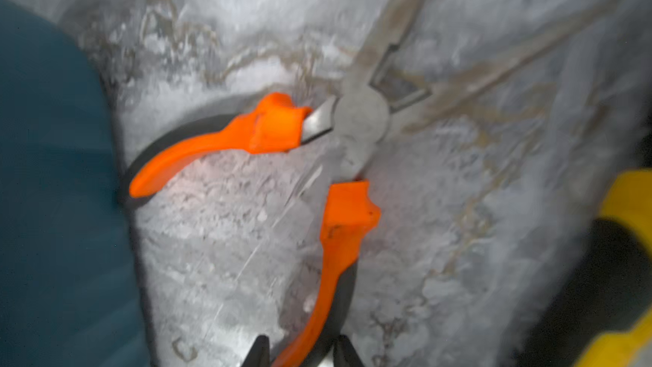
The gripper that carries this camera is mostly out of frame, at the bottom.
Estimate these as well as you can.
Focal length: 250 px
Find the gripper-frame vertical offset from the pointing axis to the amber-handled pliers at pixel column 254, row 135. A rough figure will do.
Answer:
7 centimeters up
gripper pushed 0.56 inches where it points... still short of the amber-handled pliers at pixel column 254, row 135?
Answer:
yep
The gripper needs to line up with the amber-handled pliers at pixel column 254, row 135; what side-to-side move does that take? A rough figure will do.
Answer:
2 centimeters left
